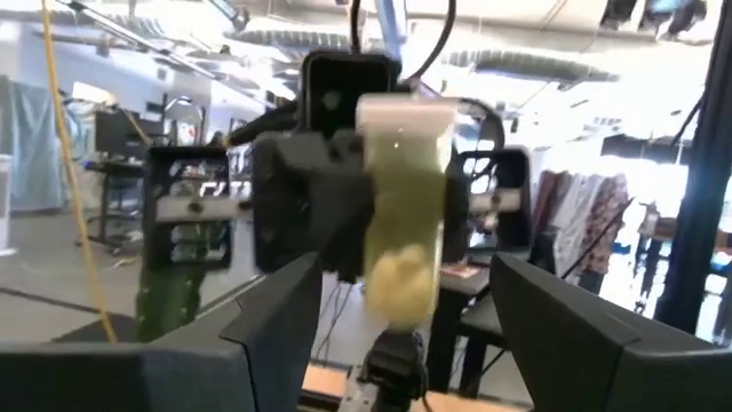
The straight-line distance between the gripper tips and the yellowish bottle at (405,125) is 4 cm.
